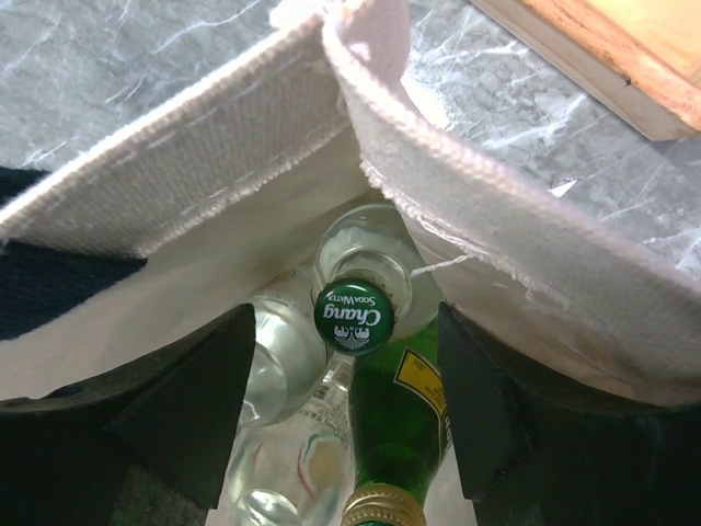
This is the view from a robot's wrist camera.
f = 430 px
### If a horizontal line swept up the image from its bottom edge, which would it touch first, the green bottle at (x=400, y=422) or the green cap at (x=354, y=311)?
the green bottle

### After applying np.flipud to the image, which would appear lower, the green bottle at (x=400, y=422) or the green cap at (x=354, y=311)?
the green cap

